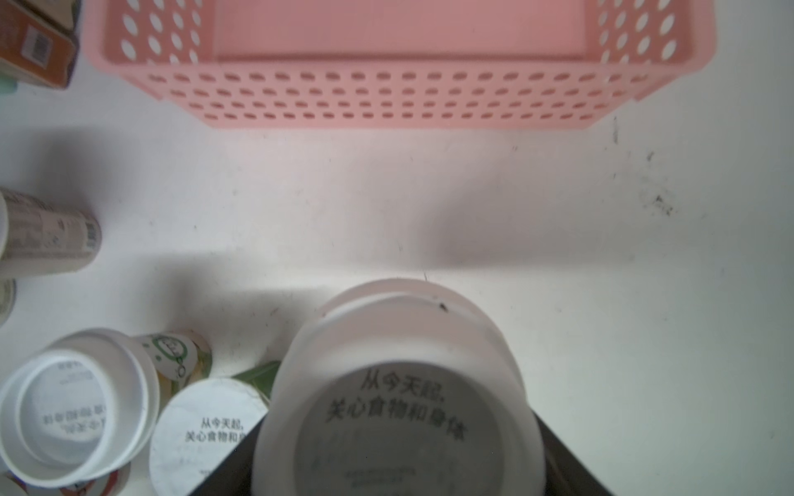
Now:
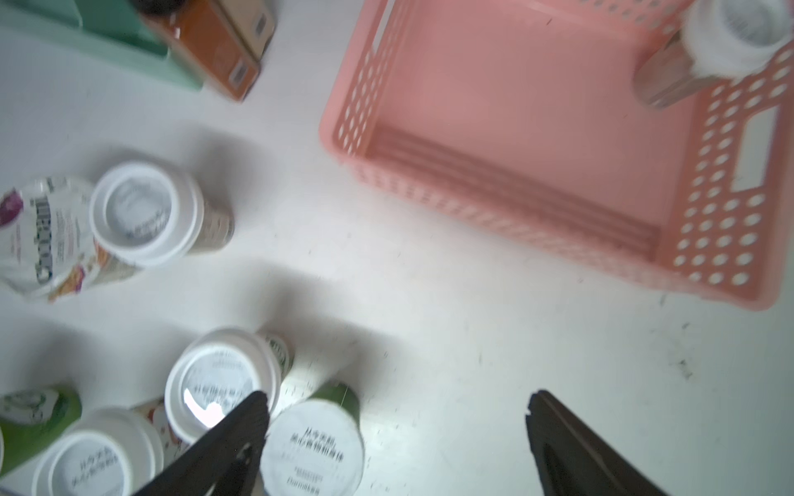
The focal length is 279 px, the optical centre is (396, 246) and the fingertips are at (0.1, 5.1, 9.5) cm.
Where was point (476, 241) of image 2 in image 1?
[383, 146]
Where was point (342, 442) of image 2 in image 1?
[247, 418]
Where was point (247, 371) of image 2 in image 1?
[96, 375]
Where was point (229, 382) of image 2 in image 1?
[89, 399]
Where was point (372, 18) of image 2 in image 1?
out of view
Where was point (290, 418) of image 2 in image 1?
[175, 414]
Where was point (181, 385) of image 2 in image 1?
[20, 417]
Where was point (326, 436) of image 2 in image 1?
[228, 420]
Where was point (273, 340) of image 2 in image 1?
[164, 337]
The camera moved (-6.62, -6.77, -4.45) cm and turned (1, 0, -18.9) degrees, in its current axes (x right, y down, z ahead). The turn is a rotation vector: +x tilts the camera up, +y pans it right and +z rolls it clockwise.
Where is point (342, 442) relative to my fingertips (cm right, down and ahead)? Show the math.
Same point in image 1: (247, 418)
Lens distortion: small
Without the rotation = (247, 418) rotated by (-1, 0, 18.9) degrees = (197, 366)
Disparity in x = 197 - 342 = -145 px
Pixels from centre = 197 - 396 = -199 px
Depth = (focal length * move right - pixels from centre * move ahead) / disparity = (279 * (-6.62) - (-199) * (-4.45)) / (-145) = (-1846.98 - 885.55) / (-145) = -2732.53 / (-145) = 18.8 cm
Right of the camera: about -3.7 cm
Down from the camera: about 12.3 cm
Offset = (right, down, depth) - fingertips = (-3.7, 12.3, 18.8) - (0.1, 5.1, 9.5) = (-3.8, 7.2, 9.3) cm
Between the fingers? no
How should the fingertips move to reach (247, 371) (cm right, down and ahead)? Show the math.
Same point in image 1: (96, 375)
Lens distortion: small
Without the rotation = (96, 375) rotated by (-1, 0, 18.9) degrees = (68, 276)
Disparity in x = 68 - 247 = -179 px
Pixels from centre = 68 - 396 = -328 px
Depth = (focal length * move right - pixels from centre * move ahead) / disparity = (279 * (-6.62) - (-328) * (-4.45)) / (-179) = (-1846.98 - 1459.6) / (-179) = -3306.58 / (-179) = 18.5 cm
Right of the camera: about -10.0 cm
Down from the camera: about 7.8 cm
Offset = (right, down, depth) - fingertips = (-10.0, 7.8, 18.5) - (0.1, 5.1, 9.5) = (-10.1, 2.7, 9.0) cm
Between the fingers? no
